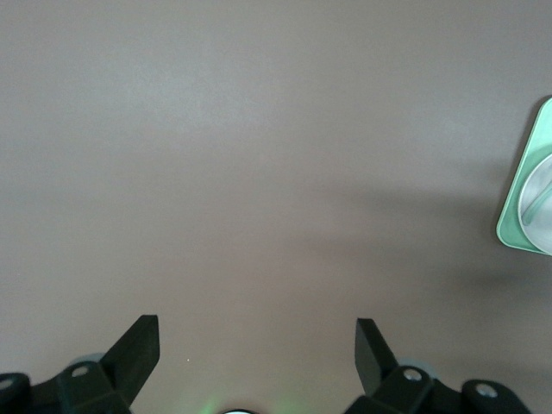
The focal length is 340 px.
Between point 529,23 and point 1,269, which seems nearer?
point 529,23

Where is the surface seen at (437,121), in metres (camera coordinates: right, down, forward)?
(0.270, -0.152, 0.565)

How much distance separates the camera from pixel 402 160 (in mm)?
579

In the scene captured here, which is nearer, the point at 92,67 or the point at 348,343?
the point at 92,67

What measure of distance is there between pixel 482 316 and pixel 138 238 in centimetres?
66.7

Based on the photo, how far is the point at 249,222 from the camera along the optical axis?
61.0cm

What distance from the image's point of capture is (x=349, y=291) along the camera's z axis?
0.630m

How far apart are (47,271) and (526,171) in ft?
2.946

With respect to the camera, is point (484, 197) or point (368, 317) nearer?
point (484, 197)

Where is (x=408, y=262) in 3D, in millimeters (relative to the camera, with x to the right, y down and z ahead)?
(239, 96, 615)

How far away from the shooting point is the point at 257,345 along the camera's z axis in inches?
25.93

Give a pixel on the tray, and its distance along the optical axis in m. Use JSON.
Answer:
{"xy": [511, 226], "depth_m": 0.591}

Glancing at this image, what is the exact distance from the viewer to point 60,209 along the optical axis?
616mm

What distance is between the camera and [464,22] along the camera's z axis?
53.3 cm

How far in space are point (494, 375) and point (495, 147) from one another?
44.6cm

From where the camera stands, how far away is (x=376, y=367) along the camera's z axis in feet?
0.385

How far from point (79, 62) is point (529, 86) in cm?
75.5

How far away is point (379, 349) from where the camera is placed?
12.2cm
